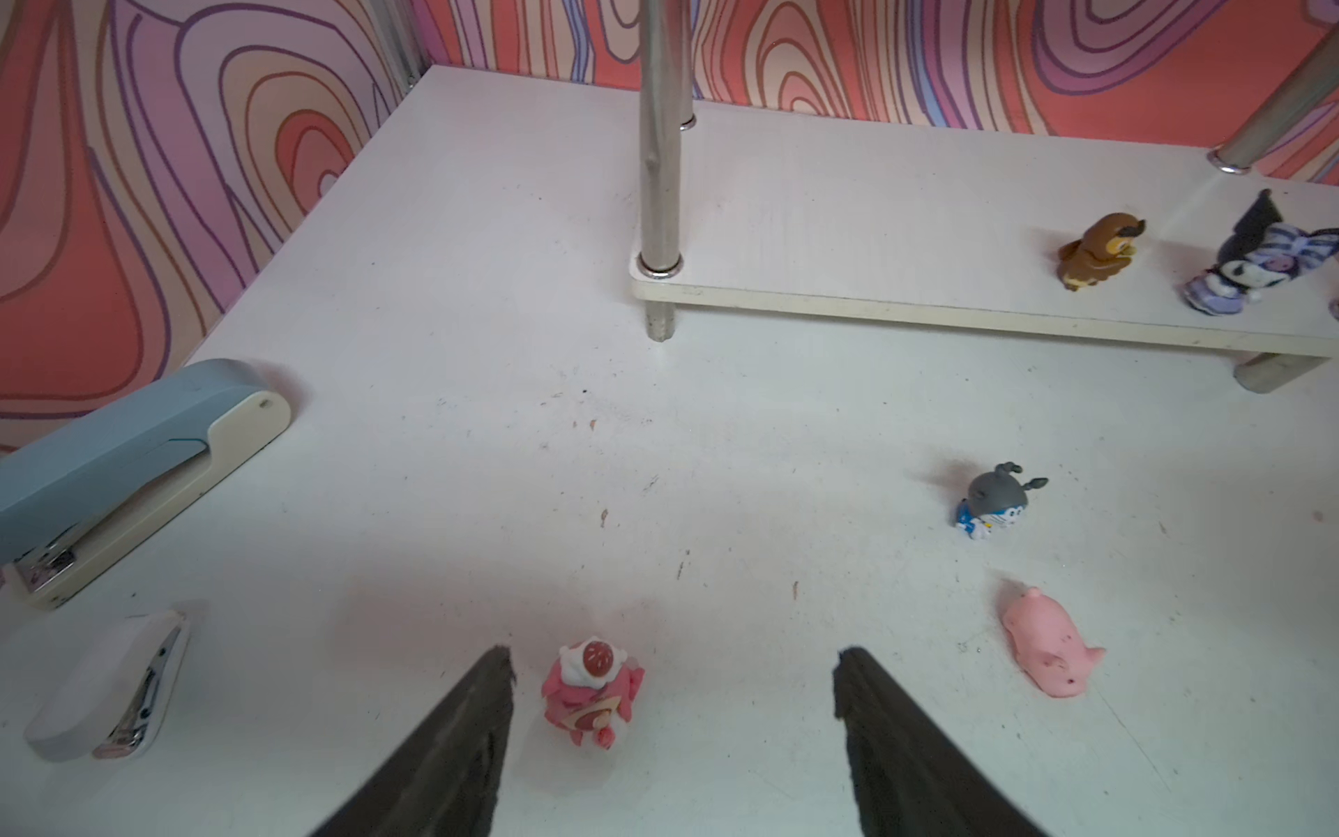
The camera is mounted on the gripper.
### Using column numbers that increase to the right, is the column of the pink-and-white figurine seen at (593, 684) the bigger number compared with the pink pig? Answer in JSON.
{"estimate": "no"}

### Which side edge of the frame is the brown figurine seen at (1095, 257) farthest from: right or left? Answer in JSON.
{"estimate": "left"}

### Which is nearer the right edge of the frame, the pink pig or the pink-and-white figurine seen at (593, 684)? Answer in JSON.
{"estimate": "the pink pig"}

